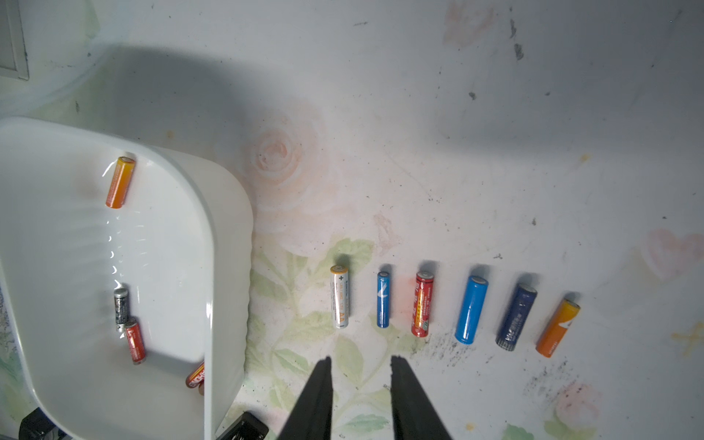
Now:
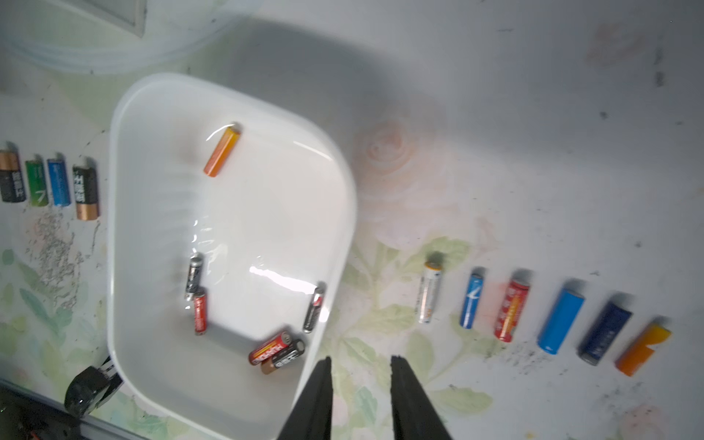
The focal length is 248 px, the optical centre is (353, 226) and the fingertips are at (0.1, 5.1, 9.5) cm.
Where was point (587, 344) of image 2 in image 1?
[502, 329]
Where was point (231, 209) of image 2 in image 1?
[142, 237]
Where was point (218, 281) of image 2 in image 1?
[146, 308]
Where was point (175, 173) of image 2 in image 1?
[74, 210]
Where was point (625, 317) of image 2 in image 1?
[530, 298]
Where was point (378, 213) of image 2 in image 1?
[280, 223]
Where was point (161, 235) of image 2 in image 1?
[74, 272]
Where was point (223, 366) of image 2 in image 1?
[163, 392]
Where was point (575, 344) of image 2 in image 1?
[493, 331]
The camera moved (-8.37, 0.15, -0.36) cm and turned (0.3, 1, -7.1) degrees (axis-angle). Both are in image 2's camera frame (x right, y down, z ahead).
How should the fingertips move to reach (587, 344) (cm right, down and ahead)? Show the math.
In image 1: (502, 329)
Lens distortion: small
With the camera's turn undone = (502, 329) rotated by (-0.3, -1, 7.1) degrees = (483, 347)
Disparity in x = 483 − 587 = -104 px
Pixels from centre = 483 − 353 = 130 px
Depth = (focal length × move right − pixels from centre × move ahead) ÷ disparity = (248 × (-8.37) − 130 × (-0.36)) ÷ (-104) = (-2075.76 − (-46.8)) ÷ (-104) = -2028.96 ÷ (-104) = 19.5 cm
Right of the camera ≈ 18.4 cm
Down from the camera ≈ 8.7 cm
From the fingertips = (right, down, depth) − fingertips = (18.4, 8.7, 19.5) − (0.1, 5.1, 9.5) = (18.3, 3.6, 10.0) cm
If I closed now, would that point be between the fingertips? no
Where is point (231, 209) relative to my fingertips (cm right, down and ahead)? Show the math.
In image 1: (142, 237)
Lens distortion: small
With the camera's turn undone = (142, 237) rotated by (-0.3, -1, 7.1) degrees = (135, 212)
Disparity in x = 135 − 231 = -96 px
Pixels from centre = 135 − 353 = -218 px
Depth = (focal length × move right − pixels from centre × move ahead) ÷ disparity = (248 × (-8.37) − (-218) × (-0.36)) ÷ (-96) = (-2075.76 − 78.48) ÷ (-96) = -2154.24 ÷ (-96) = 22.4 cm
Right of the camera ≈ -11.2 cm
Down from the camera ≈ -1.4 cm
From the fingertips = (right, down, depth) − fingertips = (-11.2, -1.4, 22.4) − (0.1, 5.1, 9.5) = (-11.3, -6.5, 12.9) cm
If I closed now, would that point be between the fingertips? no
